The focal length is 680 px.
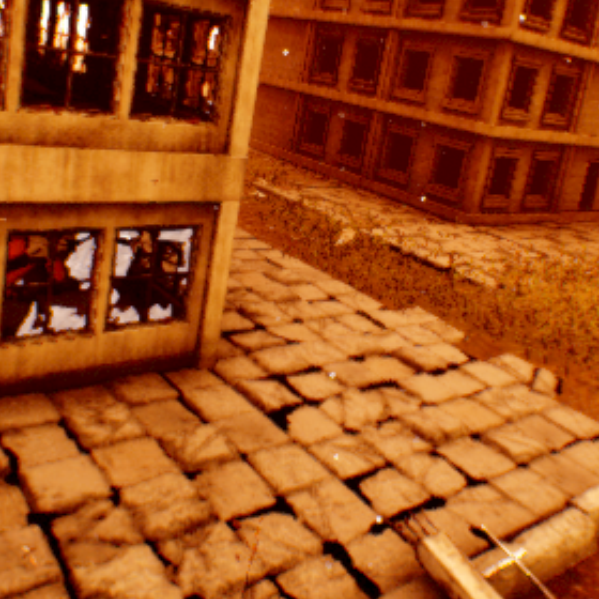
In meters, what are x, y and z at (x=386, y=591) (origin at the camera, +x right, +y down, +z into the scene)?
(0.83, 2.69, 7.03)

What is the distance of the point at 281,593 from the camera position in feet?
22.9

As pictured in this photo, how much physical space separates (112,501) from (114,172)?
12.8 ft

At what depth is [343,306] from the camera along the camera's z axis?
14.5 meters

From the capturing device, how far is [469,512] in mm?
8577

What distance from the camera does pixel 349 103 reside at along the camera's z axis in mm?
26583

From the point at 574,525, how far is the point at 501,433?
202cm

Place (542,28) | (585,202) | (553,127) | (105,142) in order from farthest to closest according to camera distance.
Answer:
(585,202), (553,127), (542,28), (105,142)

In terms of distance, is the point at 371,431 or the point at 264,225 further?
the point at 264,225

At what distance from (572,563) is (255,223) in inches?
511

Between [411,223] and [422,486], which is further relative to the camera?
[411,223]

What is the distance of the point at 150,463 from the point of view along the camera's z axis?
8.41 meters

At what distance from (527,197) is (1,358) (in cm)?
2075

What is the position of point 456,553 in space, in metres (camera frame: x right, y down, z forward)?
(1.53, 2.39, 7.13)

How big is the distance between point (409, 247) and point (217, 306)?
9127mm

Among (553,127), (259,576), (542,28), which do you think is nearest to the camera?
(259,576)

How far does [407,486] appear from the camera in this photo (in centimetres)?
889

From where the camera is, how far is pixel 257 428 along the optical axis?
31.1ft

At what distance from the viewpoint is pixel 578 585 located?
8.00 meters

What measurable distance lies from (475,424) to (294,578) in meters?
4.44

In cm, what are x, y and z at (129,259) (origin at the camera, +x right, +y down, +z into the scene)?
(-312, -81, 1262)

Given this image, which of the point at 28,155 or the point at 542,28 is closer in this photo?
the point at 28,155

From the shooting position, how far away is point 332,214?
67.5 ft
